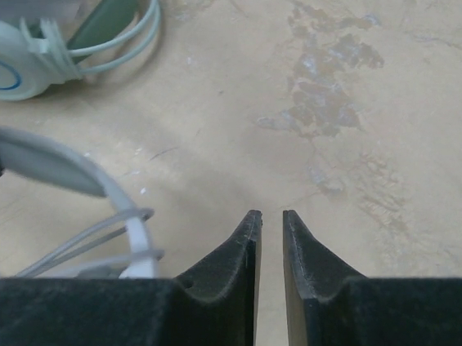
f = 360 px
Prompt: Suppose the lens faces north horizontally: is the white-and-grey headset @ (31, 59) more to the east or west of the image centre?
Response: West

Prompt: Where should a robot be, left or right of the white-and-grey headset @ (31, 59), to push it away from the side edge of the picture it's nearest?
Response: Left

